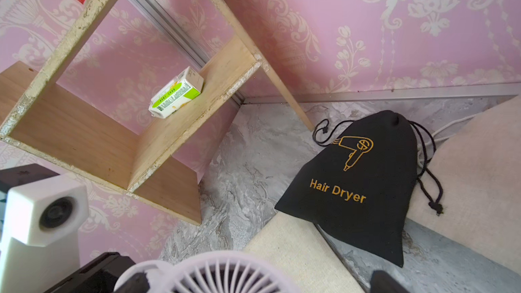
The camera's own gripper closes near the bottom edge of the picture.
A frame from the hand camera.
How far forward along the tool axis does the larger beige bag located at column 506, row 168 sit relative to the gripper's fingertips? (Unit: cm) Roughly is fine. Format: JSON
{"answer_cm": 15}
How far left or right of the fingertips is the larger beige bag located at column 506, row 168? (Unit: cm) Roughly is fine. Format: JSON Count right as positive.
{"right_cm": 27}
